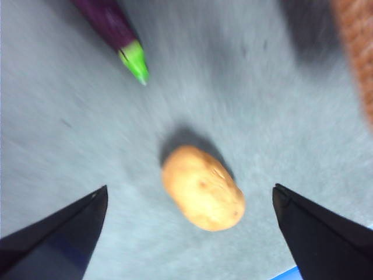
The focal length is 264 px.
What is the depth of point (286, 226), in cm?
11.5
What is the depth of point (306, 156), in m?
0.308
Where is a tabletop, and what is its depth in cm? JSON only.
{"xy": [70, 134], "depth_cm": 26.1}
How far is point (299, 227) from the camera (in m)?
0.105
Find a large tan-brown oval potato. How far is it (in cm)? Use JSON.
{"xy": [203, 187], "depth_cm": 23.4}
